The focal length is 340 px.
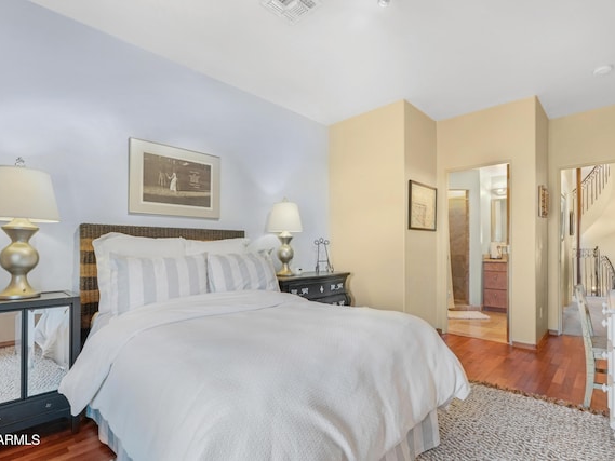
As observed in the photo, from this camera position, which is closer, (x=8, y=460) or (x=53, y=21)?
(x=8, y=460)

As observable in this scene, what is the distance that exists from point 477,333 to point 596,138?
8.85ft

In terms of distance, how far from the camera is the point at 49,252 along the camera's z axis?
2.27m

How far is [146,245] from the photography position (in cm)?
237

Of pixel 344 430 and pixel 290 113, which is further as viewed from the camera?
pixel 290 113

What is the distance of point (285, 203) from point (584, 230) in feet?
25.5

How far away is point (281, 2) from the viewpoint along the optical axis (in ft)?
7.23

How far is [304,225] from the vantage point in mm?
4078

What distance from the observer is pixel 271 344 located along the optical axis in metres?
1.37

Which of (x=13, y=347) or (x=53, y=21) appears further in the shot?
(x=53, y=21)

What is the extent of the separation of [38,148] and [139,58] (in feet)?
3.50

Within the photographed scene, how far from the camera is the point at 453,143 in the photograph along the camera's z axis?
4328 millimetres

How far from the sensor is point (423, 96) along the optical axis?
144 inches

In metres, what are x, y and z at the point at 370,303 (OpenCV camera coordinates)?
(0.74, 0.87, 4.01)

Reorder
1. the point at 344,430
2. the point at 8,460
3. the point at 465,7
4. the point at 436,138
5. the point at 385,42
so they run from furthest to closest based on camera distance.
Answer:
the point at 436,138, the point at 385,42, the point at 465,7, the point at 8,460, the point at 344,430

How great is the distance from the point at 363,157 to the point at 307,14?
2.01 meters

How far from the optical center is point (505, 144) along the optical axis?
3.88 meters

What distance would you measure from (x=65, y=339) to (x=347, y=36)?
2809mm

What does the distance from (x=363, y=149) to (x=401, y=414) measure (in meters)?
3.24

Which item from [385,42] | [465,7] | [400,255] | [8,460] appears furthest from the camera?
[400,255]

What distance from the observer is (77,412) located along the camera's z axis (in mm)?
1697

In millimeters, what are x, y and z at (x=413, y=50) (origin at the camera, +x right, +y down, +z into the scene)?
(865, -1473, 2760)

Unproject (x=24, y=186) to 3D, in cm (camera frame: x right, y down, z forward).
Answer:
(-161, -25, 192)
